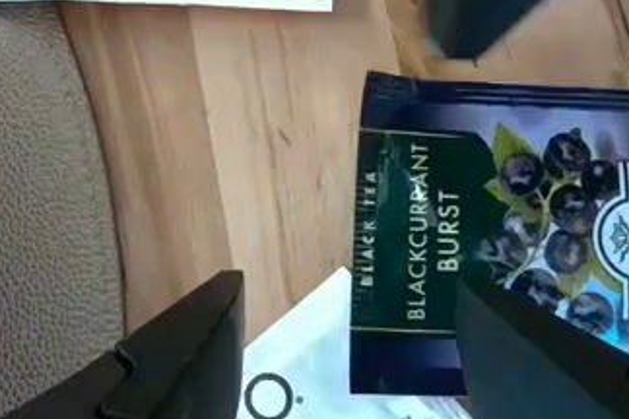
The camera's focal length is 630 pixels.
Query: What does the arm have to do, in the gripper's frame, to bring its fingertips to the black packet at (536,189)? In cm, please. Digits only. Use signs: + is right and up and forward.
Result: [3.8, 1.2, 2.8]
